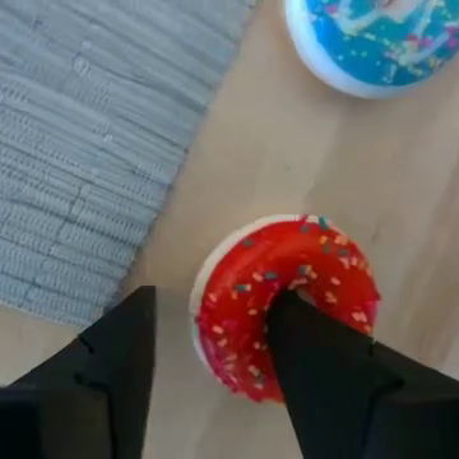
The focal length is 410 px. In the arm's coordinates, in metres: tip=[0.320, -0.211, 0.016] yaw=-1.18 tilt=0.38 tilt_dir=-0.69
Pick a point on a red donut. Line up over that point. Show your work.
Red donut: pixel (246, 283)
Going straight down, the gripper lands at: (215, 305)
Gap right in the picture ≈ 0.007 m
Gap up in the picture ≈ 0.007 m
Picture right, in the arm's axes = (cos(yaw), sin(yaw)) = (cos(-1.18), sin(-1.18)) = (0.381, -0.925)
Picture up, in the arm's axes = (-sin(yaw), cos(yaw)) = (0.925, 0.381)
Move = gap right × picture right + gap up × picture up = 0.007 × (0.381, -0.925) + 0.007 × (0.925, 0.381) = (0.009, -0.004) m
Goal = tip + move = (0.320, -0.211) + (0.009, -0.004) = (0.329, -0.215) m
Length of the move = √(0.009² + (-0.004)²) = 0.010 m
Lined up before moving (within 0.02 m)? 0.010 < 0.02, so yes
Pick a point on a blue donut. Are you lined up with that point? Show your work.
Blue donut: pixel (380, 42)
Going straight down, the gripper lands at: (215, 305)
Gap right in the picture ≈ 0.043 m
Gap up in the picture ≈ 0.068 m
Picture right, in the arm's axes = (cos(yaw), sin(yaw)) = (cos(-1.18), sin(-1.18)) = (0.381, -0.925)
Picture up, in the arm's axes = (-sin(yaw), cos(yaw)) = (0.925, 0.381)
Move = gap right × picture right + gap up × picture up = 0.043 × (0.381, -0.925) + 0.068 × (0.925, 0.381) = (0.079, -0.014) m
Goal = tip + move = (0.320, -0.211) + (0.079, -0.014) = (0.399, -0.225) m
Length of the move = √(0.079² + (-0.014)²) = 0.080 m
Lined up (within 0.02 m)? 0.080 ≥ 0.02, so no
